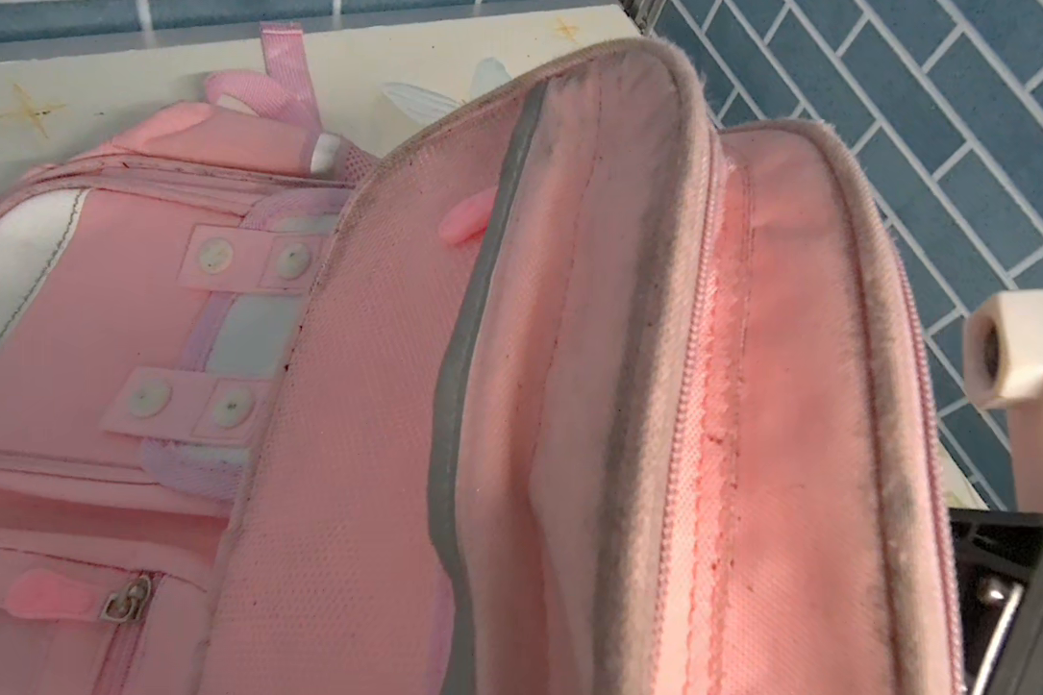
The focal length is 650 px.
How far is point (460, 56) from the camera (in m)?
0.486
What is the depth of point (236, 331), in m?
0.280
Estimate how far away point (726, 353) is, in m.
0.114
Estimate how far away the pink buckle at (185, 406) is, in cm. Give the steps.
Actual span ~ 2.8 cm
Endpoints: (181, 441), (190, 371)
Span in pixels = sqrt((190 - 181)**2 + (441 - 371)**2) = 71 px
Distance = focal length * actual span / span in pixels = 650 * 2.8 / 71 = 25.6 cm
